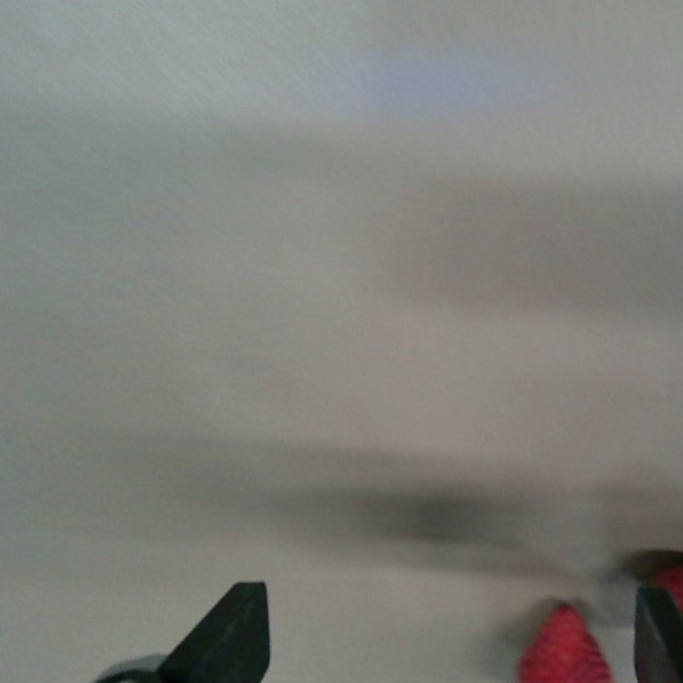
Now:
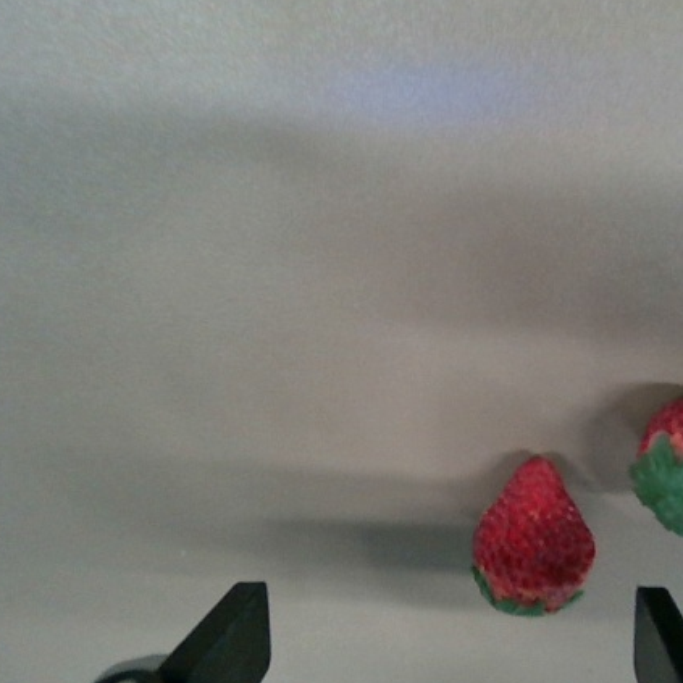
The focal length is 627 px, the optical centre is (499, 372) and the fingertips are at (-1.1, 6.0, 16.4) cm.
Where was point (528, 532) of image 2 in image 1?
[561, 672]
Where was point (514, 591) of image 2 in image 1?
out of view
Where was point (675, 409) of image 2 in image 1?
[672, 581]
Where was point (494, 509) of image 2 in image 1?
[533, 651]
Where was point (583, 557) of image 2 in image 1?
out of view
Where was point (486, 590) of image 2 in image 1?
out of view
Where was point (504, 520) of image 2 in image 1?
[541, 661]
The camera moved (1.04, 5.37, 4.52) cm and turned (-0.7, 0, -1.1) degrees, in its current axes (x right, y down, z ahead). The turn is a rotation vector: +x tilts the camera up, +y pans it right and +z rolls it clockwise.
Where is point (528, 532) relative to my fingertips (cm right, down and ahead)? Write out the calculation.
In image 1: (561, 672)
Lens distortion: small
With the camera's turn undone = (561, 672) rotated by (0.7, 0, 1.1) degrees = (555, 664)
Shift in y = 664 - 532 = 132 px
Pixels from centre = 664 - 372 = 292 px
Depth = (focal length × move down - pixels from centre × move ahead) / shift = (627 × 5.37 - 292 × 4.52) / 132 = (3366.99 - 1319.84) / 132 = 2047.15 / 132 = 15.5 cm
Right of the camera = (x - centre x) × depth / focal length = (528 - 499) × 15.5 / 627 = 0.7 cm
Down from the camera = (y - centre y) × depth / focal length = (532 - 372) × 15.5 / 627 = 4.0 cm
From the fingertips = (right, down, depth) - fingertips = (0.7, 4.0, 15.5) - (-1.1, 6.0, 16.4) = (1.8, -2.0, -0.9) cm
Between the fingers? no
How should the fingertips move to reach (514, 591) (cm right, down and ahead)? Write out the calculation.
In image 1: out of view, so can't triangulate
Depth by eye ≈ 15.2 cm
Right of the camera = (x - centre x) × depth / focal length = (514 - 499) × 15.2 / 627 = 0.4 cm
Down from the camera = (y - centre y) × depth / focal length = (591 - 372) × 15.2 / 627 = 5.3 cm
From the fingertips = (right, down, depth) - fingertips = (0.4, 5.3, 15.2) - (-1.1, 6.0, 16.4) = (1.5, -0.7, -1.2) cm
Between the fingers? yes
